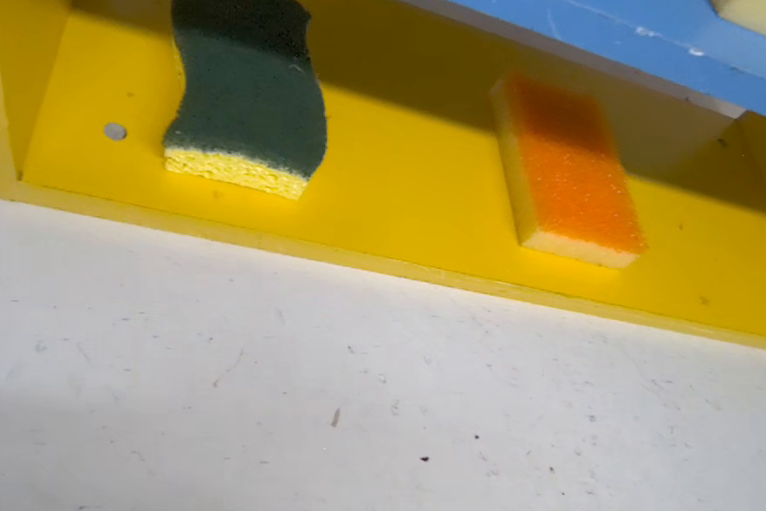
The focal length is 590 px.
Q1. Suppose the orange-topped sponge at pixel (568, 184) got nudged directly toward the wavy dark green sponge at pixel (250, 126). Would it move to the right or left in the image?
A1. left

Q2. The wavy dark green sponge at pixel (250, 126) would vanish from the frame earliest under a pan in which direction, left or right?
A2. right

Q3. To push the orange-topped sponge at pixel (568, 184) off the farther of the photo's left and right edges, which side of it do I poke, left or right?
A3. right

